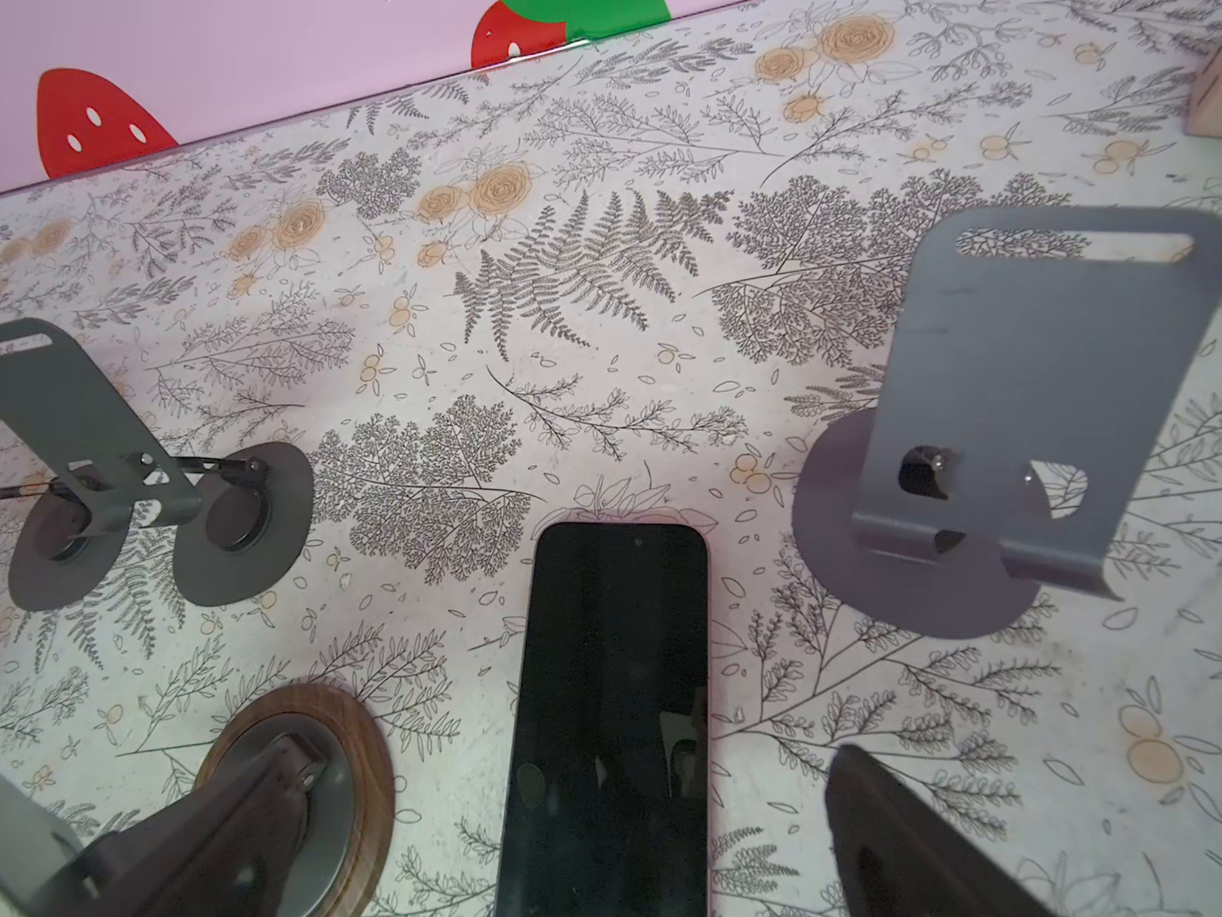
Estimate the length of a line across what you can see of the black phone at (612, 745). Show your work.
Actual size: about 7.0 cm
Opposite edges: (512, 744), (704, 746)
Size in pixels = sqrt((704 - 512)^2 + (746 - 744)^2) = 192 px
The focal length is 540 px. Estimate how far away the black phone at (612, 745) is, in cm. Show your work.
Distance = focal length * actual size / size in pixels = 540 * 7.0 / 192 = 19.7 cm
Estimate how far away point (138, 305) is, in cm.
38.4
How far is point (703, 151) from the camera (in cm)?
30.4
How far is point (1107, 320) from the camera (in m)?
0.123
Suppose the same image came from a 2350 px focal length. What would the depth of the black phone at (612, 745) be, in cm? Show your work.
Distance = focal length * actual size / size in pixels = 2350 * 7.0 / 192 = 85.7 cm
